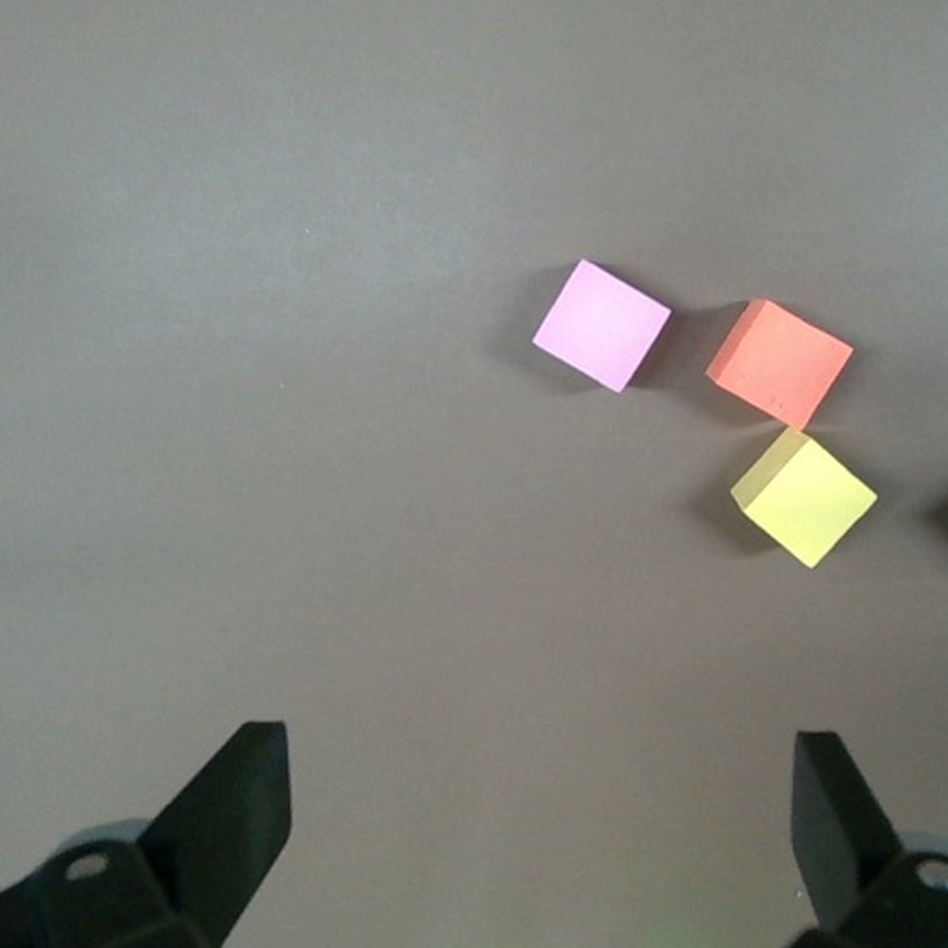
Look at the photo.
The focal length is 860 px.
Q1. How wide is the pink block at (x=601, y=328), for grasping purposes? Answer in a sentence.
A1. The pink block at (x=601, y=328) is approximately 6.2 centimetres in width.

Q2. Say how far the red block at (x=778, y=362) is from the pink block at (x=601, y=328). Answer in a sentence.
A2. Measured point to point, the red block at (x=778, y=362) and the pink block at (x=601, y=328) are 11.0 centimetres apart.

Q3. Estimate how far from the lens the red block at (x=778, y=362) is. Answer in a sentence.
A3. The depth at the red block at (x=778, y=362) is 52.6 centimetres.

